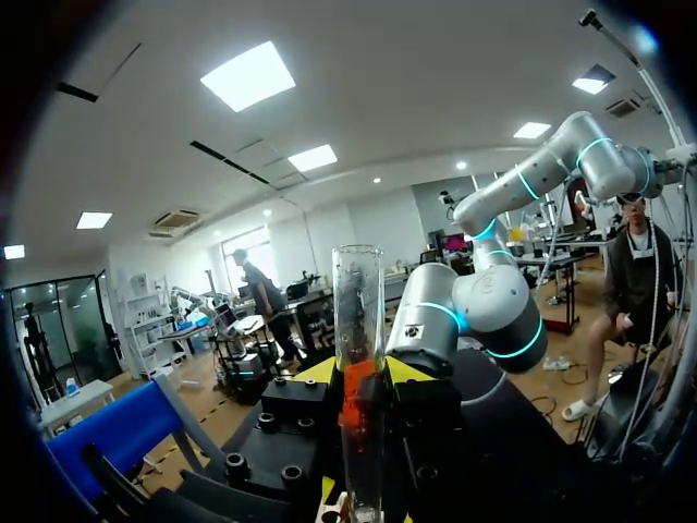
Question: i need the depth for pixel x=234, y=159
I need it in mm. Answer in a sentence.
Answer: The distance between the lens and pixel x=234, y=159 is 2229 mm.

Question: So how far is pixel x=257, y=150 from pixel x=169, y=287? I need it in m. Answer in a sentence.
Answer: The direct distance between pixel x=257, y=150 and pixel x=169, y=287 works out to 3.629 m.

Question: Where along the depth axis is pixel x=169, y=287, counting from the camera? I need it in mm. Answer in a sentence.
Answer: Pixel x=169, y=287 has a depth from the camera of 3681 mm.

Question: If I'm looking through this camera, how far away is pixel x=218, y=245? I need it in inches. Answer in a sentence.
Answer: The distance from the camera to pixel x=218, y=245 is 209.9 in.

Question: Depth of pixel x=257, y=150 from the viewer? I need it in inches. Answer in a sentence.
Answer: In this image, the depth of pixel x=257, y=150 is roughly 88.5 in.

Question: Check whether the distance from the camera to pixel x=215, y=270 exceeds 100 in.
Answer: Yes

